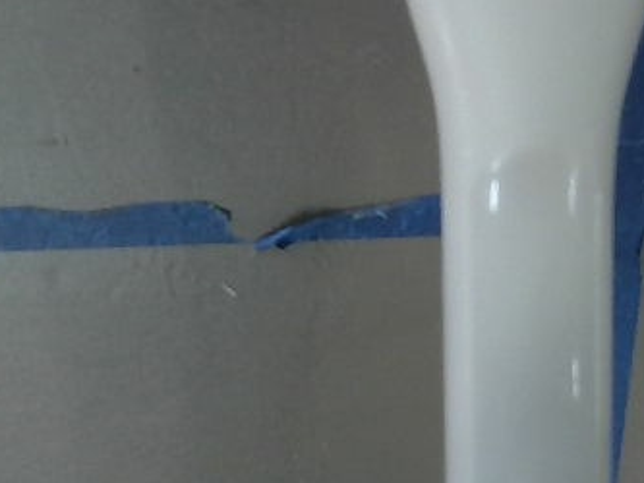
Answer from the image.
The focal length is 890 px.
Question: Of point <420, 198> and point <614, 35>, which sits deeper in the scene?
Options: point <614, 35> | point <420, 198>
Answer: point <420, 198>

Question: Which is further off, point <380, 0> or point <583, 78>?
Options: point <380, 0> | point <583, 78>
Answer: point <380, 0>

Question: what depth is point <273, 4> at
Options: 0.113 m | 0.076 m | 0.051 m | 0.168 m
Answer: 0.168 m

Question: What's the depth of point <95, 418> in this frame?
Options: 0.485 m | 0.216 m | 0.323 m
Answer: 0.216 m

Question: What's the depth of point <269, 248> in this frame?
Options: 0.191 m | 0.098 m | 0.050 m | 0.373 m
Answer: 0.191 m

